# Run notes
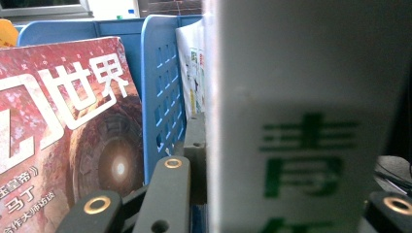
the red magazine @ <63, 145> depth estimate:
5 inches
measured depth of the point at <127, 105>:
8 inches
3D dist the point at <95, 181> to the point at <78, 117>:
2 inches
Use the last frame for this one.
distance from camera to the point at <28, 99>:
4 inches
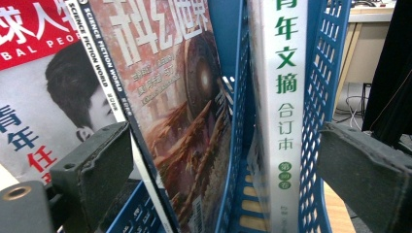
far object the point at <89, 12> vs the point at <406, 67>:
The point at <406, 67>
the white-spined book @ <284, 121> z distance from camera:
4 inches
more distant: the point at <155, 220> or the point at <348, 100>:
The point at <348, 100>
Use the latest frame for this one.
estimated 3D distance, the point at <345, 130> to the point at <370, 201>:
1 inch
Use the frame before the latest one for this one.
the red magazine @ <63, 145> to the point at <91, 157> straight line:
1 inch
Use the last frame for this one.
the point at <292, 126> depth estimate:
4 inches
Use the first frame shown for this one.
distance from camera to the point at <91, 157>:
6 inches
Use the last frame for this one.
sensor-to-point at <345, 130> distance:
3 inches
